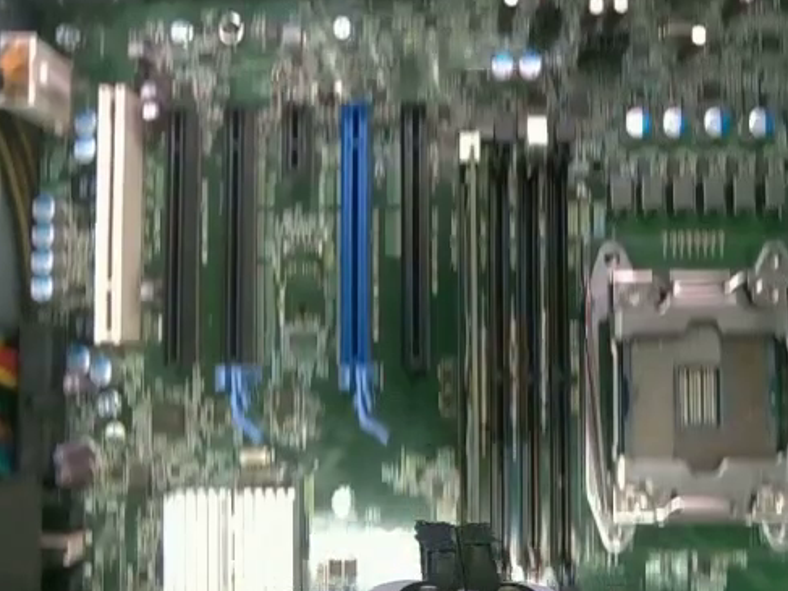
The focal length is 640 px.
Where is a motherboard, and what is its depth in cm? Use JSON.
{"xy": [552, 253], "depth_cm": 21.9}
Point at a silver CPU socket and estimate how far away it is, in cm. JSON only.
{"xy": [704, 418], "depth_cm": 21.4}
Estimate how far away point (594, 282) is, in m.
0.219
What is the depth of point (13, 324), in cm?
21.6
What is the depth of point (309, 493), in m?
0.220
